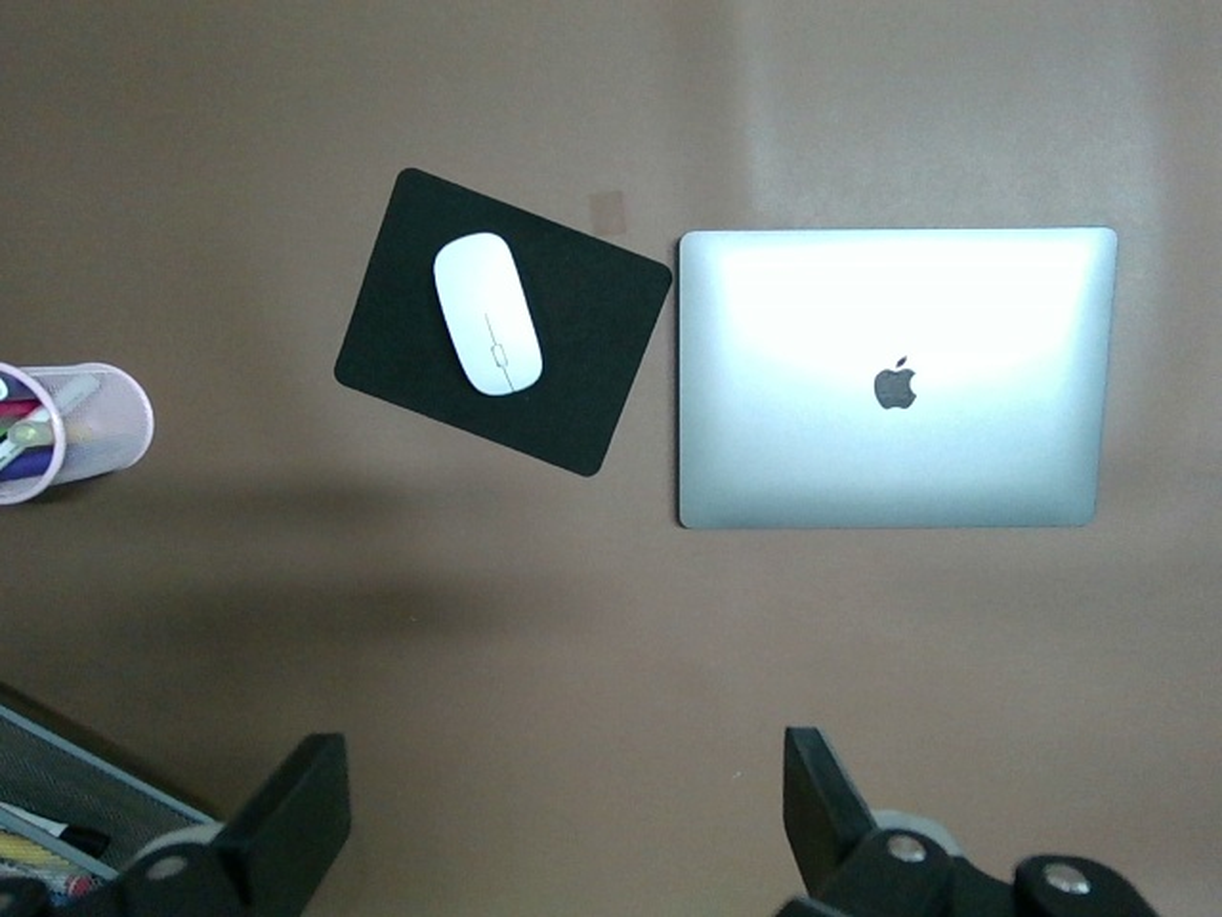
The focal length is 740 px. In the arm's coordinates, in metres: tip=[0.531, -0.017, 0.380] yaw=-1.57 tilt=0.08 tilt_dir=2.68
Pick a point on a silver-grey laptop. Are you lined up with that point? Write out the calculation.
Silver-grey laptop: at (881, 377)
Going straight down, the gripper lands at: (623, 466)
Error right in the picture ~ 0.184 m
Error up in the picture ~ 0.063 m
Picture right, in the arm's axes = (cos(yaw), sin(yaw)) = (cos(-1.57), sin(-1.57)) = (0.001, -1.000)
Picture up, in the arm's axes = (-sin(yaw), cos(yaw)) = (1.000, 0.001)
Move = error right * picture right + error up * picture up = 0.184 * (0.001, -1.000) + 0.063 * (1.000, 0.001) = (0.063, -0.184) m
New position = tip + move = (0.531, -0.017) + (0.063, -0.184) = (0.594, -0.201) m
Distance to move = sqrt(0.063**2 + (-0.184)**2) = 0.194 m
Lined up (within 0.02 m)? 0.194 >= 0.02, so no
